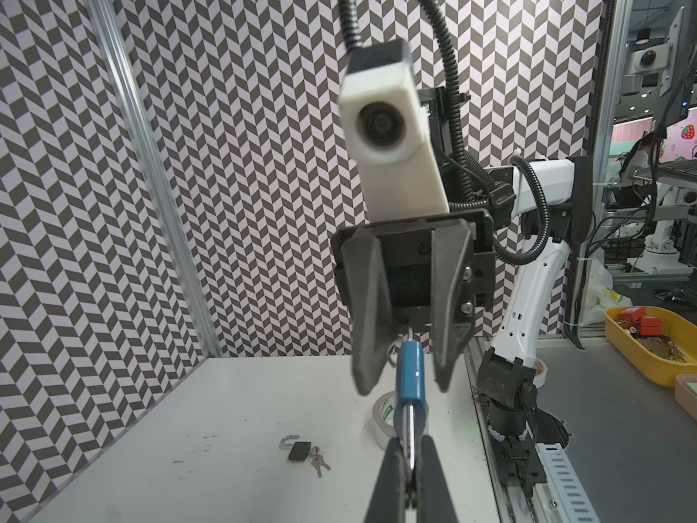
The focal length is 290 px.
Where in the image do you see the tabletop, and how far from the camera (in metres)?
(222, 408), 0.665 metres

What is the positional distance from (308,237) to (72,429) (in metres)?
0.553

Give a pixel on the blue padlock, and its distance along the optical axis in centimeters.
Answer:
[411, 375], 10.1 centimeters

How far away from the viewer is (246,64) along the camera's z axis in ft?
2.356

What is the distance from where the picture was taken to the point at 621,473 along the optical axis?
1.147 feet

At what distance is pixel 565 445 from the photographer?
1.347 feet

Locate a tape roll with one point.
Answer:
(383,415)

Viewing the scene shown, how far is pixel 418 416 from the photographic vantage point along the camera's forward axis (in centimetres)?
9.2

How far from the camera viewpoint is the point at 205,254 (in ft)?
2.864

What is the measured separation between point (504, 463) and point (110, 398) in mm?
762

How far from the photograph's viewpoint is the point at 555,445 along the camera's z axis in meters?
0.416

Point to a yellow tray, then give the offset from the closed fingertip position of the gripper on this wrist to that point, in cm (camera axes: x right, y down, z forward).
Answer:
[688, 367], offset (62.4, 12.2, 34.0)

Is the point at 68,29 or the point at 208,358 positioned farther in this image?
the point at 208,358

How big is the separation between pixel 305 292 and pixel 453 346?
732 millimetres

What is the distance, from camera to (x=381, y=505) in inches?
2.34

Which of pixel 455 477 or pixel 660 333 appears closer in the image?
pixel 455 477

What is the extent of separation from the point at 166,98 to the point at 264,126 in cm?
22.0

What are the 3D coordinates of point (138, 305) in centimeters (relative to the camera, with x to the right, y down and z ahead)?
(-45.8, 9.9, 75.2)

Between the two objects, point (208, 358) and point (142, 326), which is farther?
point (208, 358)

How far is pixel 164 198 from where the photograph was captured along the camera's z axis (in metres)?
0.823

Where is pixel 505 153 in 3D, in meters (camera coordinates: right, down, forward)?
(0.367, -0.234, 0.636)
